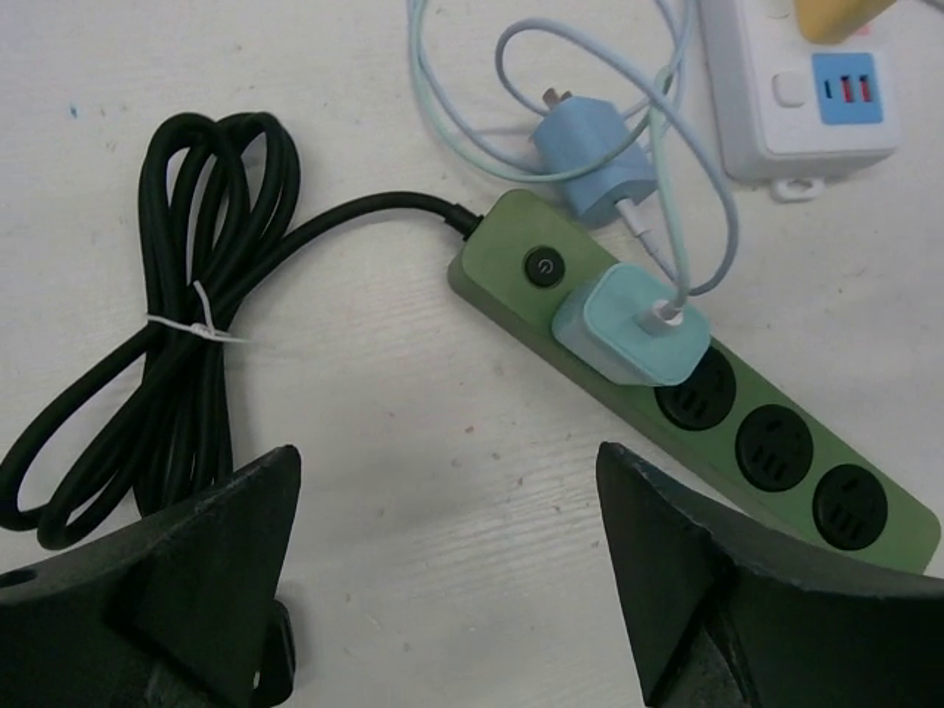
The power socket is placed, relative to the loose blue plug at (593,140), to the right in this shot.
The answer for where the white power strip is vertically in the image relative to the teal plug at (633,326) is up.
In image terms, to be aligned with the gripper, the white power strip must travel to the left.
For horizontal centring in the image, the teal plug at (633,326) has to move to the left.
